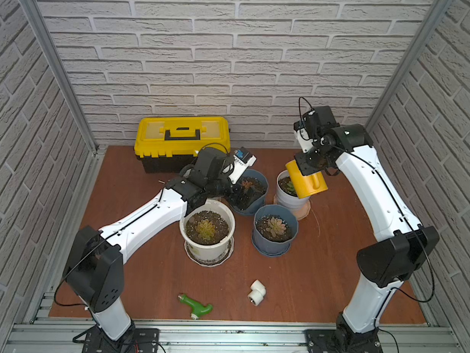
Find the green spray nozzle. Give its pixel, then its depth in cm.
(198, 310), 80.2 cm
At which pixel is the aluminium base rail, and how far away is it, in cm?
(178, 343), 77.0 cm
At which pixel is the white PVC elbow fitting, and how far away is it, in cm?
(258, 290), 82.0 cm
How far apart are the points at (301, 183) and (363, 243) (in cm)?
34.7
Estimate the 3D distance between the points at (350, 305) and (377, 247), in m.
0.24
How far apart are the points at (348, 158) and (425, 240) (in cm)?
18.6
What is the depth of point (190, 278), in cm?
87.6
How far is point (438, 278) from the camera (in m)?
0.82
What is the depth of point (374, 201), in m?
0.51
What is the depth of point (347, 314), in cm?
65.8
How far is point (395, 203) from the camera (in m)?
0.49
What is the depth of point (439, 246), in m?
0.81
